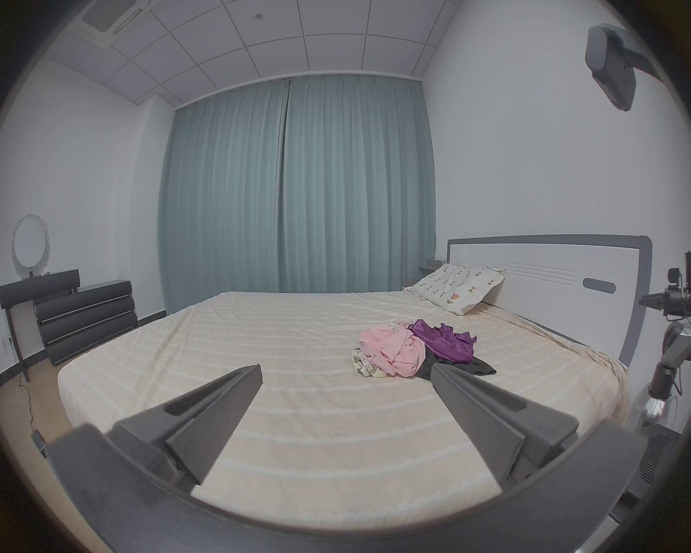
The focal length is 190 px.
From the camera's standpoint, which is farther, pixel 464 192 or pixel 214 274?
pixel 214 274

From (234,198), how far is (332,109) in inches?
56.59

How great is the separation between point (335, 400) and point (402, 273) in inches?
66.34

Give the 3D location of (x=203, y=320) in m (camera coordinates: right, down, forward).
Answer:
(-0.769, 0.237, 0.856)

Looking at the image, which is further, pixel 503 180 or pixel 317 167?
pixel 317 167

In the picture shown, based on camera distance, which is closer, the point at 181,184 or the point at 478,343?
the point at 478,343

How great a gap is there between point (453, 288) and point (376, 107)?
2061mm

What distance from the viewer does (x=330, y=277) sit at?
1858 mm

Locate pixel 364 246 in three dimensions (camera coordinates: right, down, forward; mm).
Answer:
(195, -297, 1823)

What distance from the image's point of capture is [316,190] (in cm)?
173.8

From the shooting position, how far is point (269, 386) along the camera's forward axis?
44.5 cm

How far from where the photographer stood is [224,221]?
5.757 ft

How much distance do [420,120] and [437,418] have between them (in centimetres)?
253.1

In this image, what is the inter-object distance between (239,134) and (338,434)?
2.606m

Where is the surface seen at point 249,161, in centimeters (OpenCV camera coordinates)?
(-101.2, -122.8, 167.0)

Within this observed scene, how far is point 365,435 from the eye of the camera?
0.304 m

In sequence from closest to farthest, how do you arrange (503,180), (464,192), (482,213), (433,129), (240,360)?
(240,360) → (503,180) → (482,213) → (464,192) → (433,129)

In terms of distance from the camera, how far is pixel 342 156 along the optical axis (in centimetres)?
170.0

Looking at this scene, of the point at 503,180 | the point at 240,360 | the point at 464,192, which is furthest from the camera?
the point at 464,192

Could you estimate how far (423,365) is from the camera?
0.489 m

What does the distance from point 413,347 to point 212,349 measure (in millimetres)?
710

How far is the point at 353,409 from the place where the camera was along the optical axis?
377 mm

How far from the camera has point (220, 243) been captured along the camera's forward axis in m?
1.787
